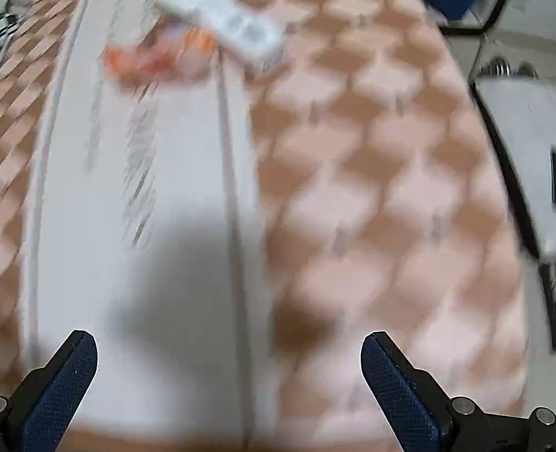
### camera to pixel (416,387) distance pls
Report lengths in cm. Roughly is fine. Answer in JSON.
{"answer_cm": 8}

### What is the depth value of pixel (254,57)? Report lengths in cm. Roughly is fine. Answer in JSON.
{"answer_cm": 28}

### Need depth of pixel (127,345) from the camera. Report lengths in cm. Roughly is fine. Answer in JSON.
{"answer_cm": 25}

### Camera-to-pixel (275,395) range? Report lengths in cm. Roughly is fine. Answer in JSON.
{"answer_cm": 23}

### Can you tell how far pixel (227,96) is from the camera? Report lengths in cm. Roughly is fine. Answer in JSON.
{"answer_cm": 30}

